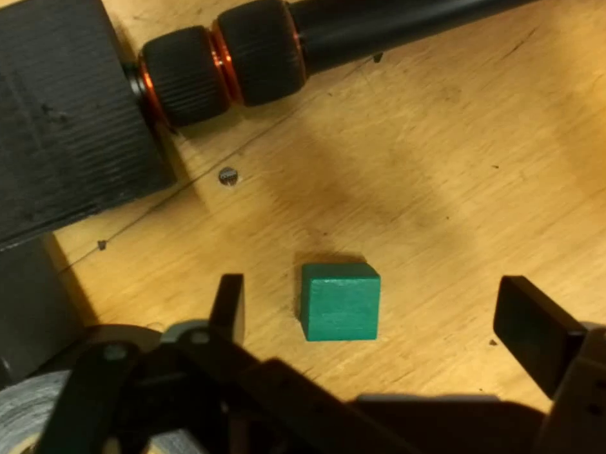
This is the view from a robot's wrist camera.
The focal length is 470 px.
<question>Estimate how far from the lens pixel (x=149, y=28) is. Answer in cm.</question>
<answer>20.8 cm.</answer>
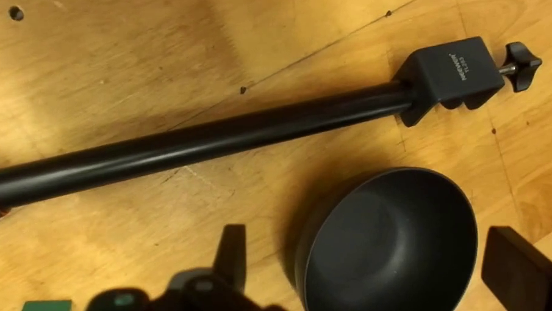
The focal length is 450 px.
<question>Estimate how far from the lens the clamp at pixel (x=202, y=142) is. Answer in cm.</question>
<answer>32.7 cm.</answer>
